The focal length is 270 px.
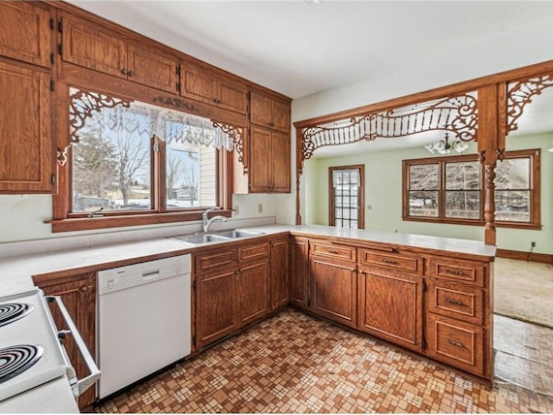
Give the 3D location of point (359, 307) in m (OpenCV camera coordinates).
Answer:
(0.77, 0.93, 2.56)

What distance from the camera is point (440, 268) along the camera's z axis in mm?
2112

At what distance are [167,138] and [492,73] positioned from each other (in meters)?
2.76

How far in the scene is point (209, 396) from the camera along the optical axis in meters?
1.80

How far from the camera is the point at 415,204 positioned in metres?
6.44

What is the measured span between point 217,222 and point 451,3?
2697 mm

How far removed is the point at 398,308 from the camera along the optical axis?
2326 millimetres

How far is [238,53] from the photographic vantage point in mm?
2417

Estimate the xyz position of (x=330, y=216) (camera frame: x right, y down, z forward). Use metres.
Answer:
(1.52, 0.26, 7.73)

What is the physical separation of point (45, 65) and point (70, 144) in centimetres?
49

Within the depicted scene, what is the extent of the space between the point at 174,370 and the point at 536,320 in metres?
3.57

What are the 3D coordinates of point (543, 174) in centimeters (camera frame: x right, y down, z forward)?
(497, -62, 515)

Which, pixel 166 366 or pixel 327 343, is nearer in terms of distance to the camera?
pixel 166 366

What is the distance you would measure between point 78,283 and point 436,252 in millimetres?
2441

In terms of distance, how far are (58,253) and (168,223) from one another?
2.99 feet

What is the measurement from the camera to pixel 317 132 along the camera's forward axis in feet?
11.3

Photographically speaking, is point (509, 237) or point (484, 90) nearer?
point (484, 90)

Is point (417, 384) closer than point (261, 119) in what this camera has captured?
Yes

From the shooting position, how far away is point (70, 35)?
1.81 m

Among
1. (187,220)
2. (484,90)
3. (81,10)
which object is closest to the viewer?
(81,10)

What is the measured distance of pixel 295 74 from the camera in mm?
2814

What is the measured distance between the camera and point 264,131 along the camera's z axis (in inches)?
128

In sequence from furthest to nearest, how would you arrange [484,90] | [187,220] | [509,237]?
[509,237], [187,220], [484,90]
